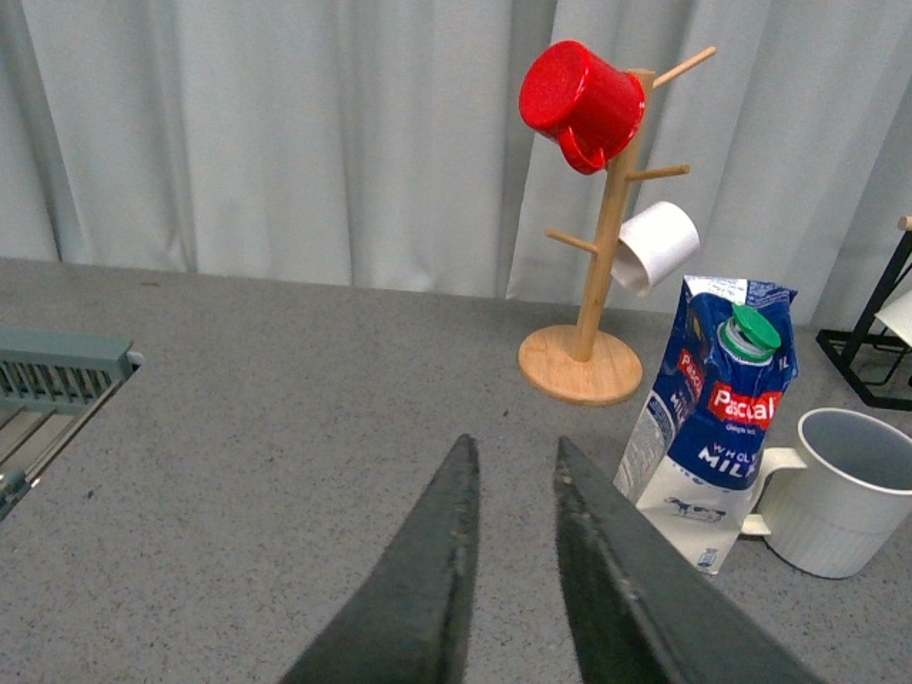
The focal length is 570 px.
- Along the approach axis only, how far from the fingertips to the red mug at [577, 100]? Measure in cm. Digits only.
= 35.4
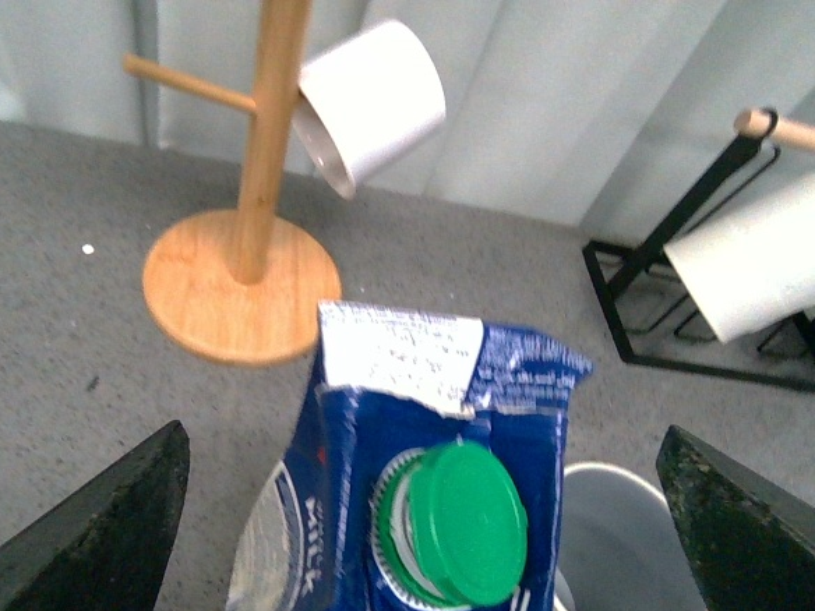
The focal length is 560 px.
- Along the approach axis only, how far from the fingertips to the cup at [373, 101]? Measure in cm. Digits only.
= 22.1
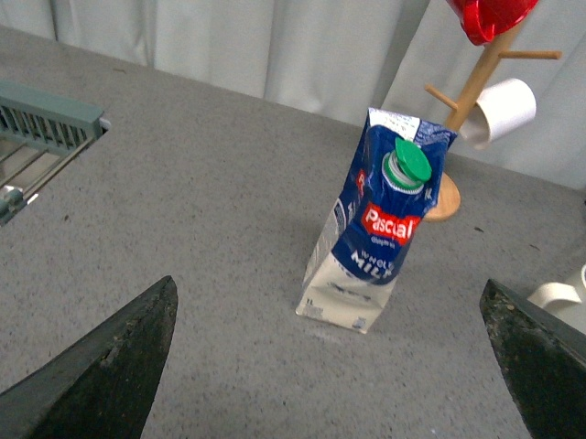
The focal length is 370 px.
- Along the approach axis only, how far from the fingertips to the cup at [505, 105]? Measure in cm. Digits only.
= 36.7
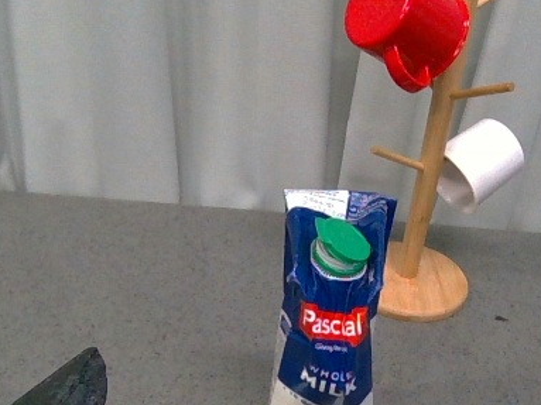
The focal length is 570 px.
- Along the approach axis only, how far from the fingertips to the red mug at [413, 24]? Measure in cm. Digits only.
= 35.6
